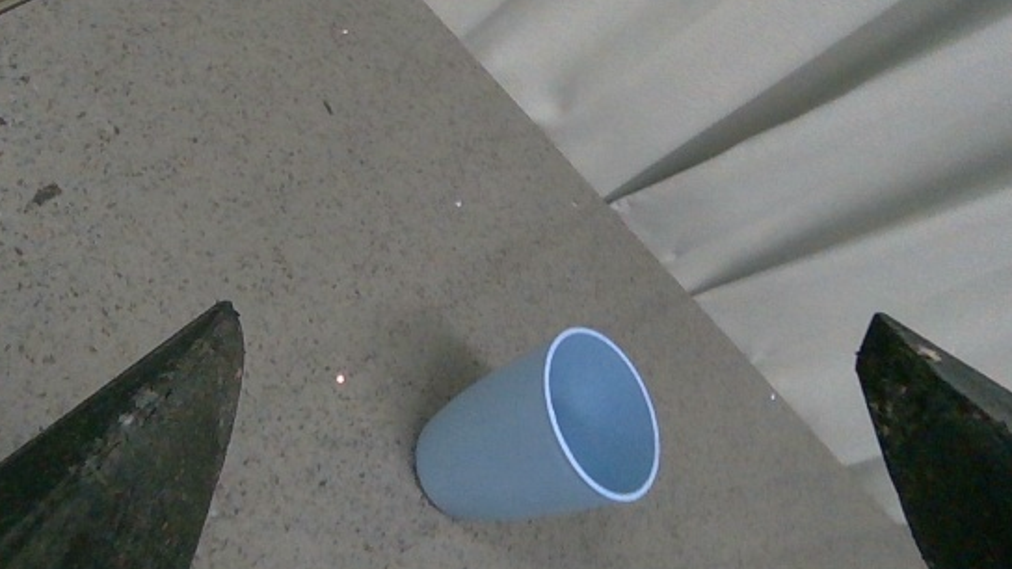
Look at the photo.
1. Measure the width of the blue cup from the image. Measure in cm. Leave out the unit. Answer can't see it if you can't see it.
6.8
